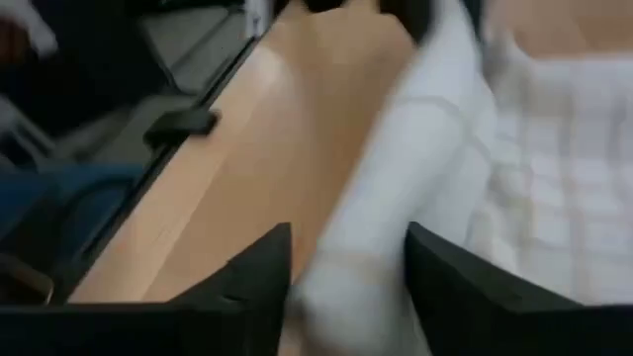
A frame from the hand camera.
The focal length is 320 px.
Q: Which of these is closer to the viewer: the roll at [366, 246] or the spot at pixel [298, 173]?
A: The roll at [366, 246].
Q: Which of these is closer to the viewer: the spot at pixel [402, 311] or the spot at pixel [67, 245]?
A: The spot at pixel [402, 311].
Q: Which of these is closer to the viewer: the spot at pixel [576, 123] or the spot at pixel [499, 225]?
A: The spot at pixel [499, 225].
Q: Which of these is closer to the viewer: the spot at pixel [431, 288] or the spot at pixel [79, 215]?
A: The spot at pixel [431, 288].
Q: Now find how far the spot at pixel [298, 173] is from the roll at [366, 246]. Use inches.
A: ~4 in.
